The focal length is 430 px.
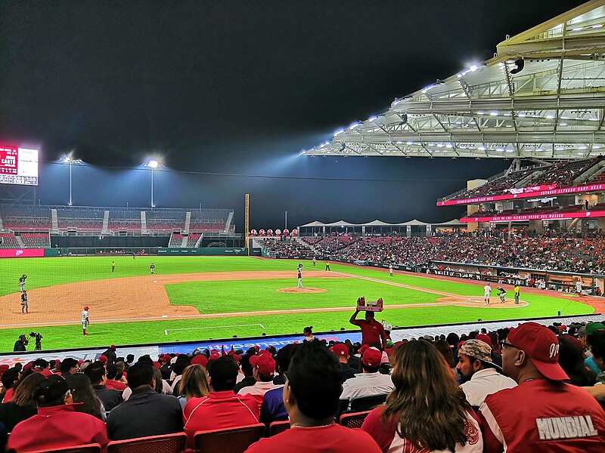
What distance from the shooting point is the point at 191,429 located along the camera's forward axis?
145 inches

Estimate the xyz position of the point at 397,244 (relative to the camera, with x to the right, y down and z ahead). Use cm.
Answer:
(1436, 269, 6562)

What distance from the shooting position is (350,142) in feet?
164

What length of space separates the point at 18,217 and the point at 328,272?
5515cm

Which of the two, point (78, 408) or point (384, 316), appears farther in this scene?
point (384, 316)

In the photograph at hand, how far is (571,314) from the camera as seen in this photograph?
72.6 ft

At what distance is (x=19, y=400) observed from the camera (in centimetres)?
444

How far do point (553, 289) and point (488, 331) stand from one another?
75.2 ft

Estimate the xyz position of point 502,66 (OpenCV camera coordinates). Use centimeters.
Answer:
(1134, -907, 2459)

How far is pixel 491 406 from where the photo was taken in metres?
2.62

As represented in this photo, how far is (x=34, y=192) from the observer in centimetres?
7519

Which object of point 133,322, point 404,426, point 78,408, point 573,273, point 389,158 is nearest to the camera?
point 404,426

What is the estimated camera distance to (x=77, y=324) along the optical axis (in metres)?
19.5

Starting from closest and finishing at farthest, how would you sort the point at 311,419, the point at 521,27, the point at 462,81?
the point at 311,419, the point at 521,27, the point at 462,81

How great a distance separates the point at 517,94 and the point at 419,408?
3043 centimetres

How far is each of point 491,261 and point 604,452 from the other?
45.0 m

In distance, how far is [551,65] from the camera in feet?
81.2

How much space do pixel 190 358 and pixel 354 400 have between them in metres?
5.08

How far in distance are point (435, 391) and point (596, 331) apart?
3153 millimetres

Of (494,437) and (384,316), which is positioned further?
(384,316)

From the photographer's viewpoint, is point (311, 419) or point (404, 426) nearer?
point (311, 419)

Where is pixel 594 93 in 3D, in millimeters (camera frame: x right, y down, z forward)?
(17281, -7912, 25719)

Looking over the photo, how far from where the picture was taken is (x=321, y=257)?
226 ft
